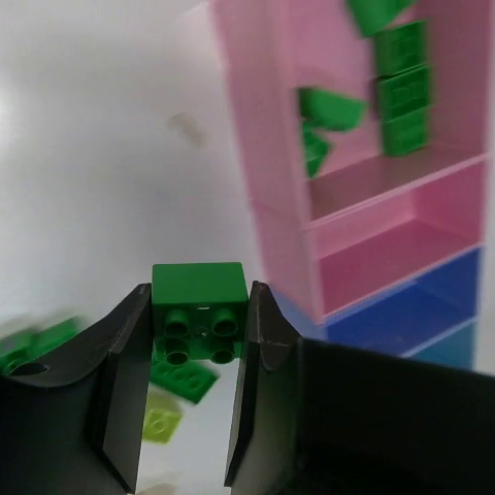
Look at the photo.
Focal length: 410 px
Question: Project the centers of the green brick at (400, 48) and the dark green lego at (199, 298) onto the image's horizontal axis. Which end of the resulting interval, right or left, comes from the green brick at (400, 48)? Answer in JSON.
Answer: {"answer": "right"}

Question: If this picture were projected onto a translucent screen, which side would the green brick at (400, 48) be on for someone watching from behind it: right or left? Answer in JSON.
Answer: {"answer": "left"}

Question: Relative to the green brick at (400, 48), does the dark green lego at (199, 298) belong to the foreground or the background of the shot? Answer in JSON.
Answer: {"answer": "the foreground"}

